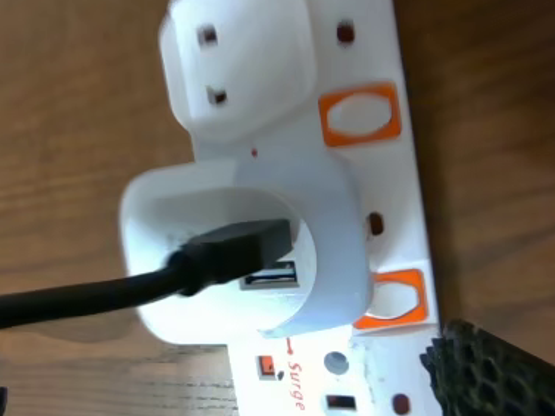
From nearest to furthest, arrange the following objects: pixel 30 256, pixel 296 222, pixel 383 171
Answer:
pixel 296 222
pixel 383 171
pixel 30 256

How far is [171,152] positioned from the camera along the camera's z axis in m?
0.187

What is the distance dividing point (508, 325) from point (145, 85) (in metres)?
0.154

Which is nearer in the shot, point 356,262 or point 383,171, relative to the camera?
point 356,262

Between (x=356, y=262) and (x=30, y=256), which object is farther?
(x=30, y=256)

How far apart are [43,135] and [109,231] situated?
0.054 metres

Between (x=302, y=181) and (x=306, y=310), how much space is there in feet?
0.104

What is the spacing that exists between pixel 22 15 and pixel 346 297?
185 mm

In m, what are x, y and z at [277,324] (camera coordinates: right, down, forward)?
(0.000, 0.029, 0.120)

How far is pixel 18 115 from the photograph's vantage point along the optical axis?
0.670 ft

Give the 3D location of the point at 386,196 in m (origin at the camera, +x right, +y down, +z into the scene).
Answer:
(0.030, -0.003, 0.144)

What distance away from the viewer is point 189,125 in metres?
0.149

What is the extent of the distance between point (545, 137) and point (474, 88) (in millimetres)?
24

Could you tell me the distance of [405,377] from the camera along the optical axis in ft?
0.492

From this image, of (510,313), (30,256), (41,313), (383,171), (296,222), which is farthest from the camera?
(30,256)

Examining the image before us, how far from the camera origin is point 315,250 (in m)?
0.117

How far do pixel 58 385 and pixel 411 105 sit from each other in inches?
7.85

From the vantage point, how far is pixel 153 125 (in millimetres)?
187

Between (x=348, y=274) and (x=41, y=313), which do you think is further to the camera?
(x=348, y=274)

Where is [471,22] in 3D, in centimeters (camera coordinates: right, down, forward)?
(5.8, -5.7, 15.6)

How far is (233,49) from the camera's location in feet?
0.464

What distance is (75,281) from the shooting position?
208 mm

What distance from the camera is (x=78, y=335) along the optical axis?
0.212 metres
